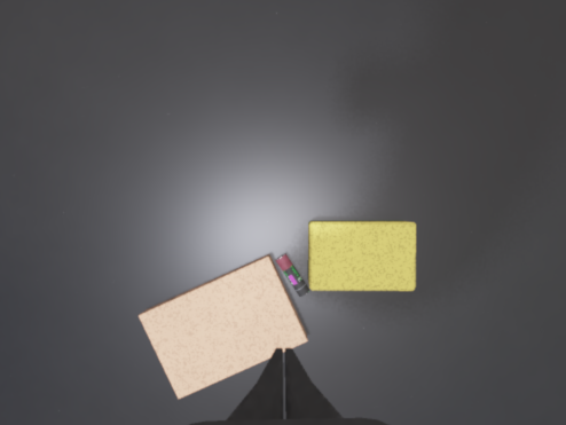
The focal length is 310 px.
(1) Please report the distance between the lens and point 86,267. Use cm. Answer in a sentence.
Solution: The range from the camera to point 86,267 is 35.7 centimeters.
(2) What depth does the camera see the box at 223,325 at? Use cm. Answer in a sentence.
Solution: The camera is separated from the box at 223,325 by 33.7 centimeters.
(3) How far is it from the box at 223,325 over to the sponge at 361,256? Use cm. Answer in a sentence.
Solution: The real-world distance between the box at 223,325 and the sponge at 361,256 is approximately 16.8 centimeters.
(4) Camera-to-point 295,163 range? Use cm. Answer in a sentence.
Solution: The range from the camera to point 295,163 is 35.0 centimeters.
